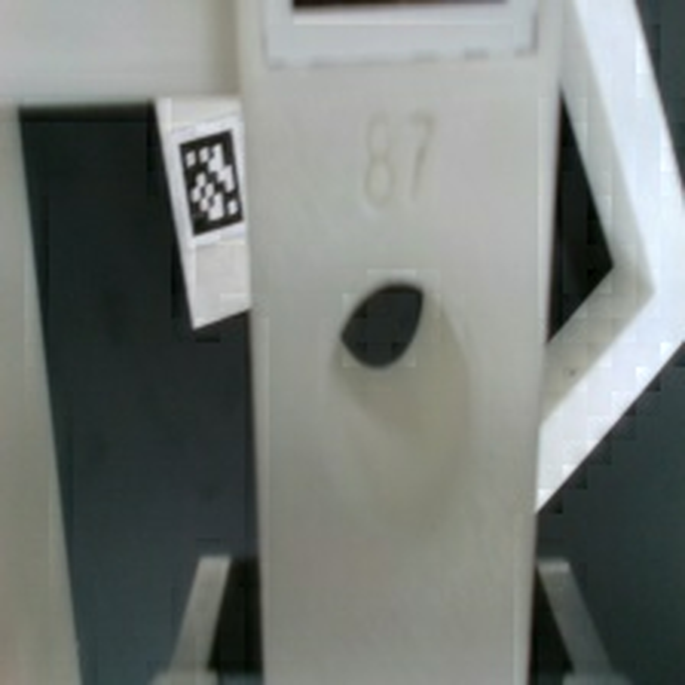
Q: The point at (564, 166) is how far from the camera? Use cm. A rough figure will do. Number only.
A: 23
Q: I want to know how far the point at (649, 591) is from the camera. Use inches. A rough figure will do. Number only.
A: 11
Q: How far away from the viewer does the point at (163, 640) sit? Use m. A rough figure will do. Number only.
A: 0.25
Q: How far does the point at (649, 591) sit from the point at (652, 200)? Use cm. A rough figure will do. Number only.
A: 14
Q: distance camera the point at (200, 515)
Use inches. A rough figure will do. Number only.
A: 9
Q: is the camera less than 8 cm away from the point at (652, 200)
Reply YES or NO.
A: NO
